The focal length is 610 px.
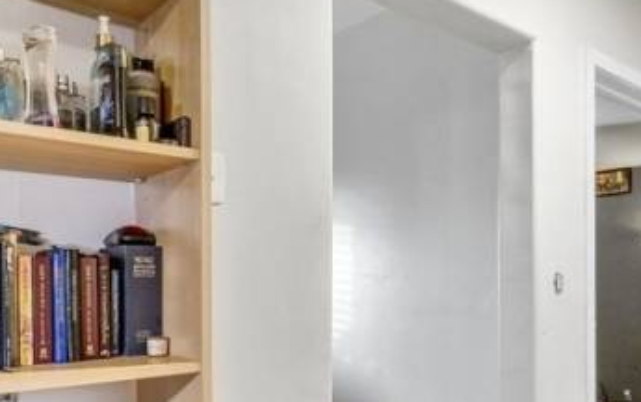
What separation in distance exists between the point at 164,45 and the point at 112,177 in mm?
251

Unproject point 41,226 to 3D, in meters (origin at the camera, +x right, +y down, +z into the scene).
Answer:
(-0.47, 0.05, 1.10)

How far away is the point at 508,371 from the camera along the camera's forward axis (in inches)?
76.2

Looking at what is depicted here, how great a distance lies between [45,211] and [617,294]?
5.71 metres

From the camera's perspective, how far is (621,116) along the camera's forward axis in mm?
3978

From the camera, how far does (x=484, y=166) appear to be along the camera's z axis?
7.42 ft

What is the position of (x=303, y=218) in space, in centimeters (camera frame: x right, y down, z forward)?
(-3, 5, 140)

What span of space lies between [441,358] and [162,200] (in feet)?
5.06

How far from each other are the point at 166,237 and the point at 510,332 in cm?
129

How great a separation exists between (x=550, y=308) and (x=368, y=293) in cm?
94

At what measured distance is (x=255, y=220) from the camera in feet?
4.36

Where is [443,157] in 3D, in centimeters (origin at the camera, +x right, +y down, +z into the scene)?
(49, -16, 243)

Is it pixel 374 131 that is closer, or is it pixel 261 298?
pixel 261 298

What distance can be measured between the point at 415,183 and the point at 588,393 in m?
1.06

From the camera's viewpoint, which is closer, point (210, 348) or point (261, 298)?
point (210, 348)

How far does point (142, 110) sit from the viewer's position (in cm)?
107

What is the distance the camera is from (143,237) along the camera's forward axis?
3.61 feet

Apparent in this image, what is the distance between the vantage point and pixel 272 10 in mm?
1420

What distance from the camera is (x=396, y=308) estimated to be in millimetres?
2546

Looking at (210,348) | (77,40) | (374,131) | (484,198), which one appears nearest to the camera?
(210,348)

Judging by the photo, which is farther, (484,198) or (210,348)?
(484,198)

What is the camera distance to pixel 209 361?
96cm

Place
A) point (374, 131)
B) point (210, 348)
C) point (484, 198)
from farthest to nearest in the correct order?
point (374, 131) > point (484, 198) > point (210, 348)
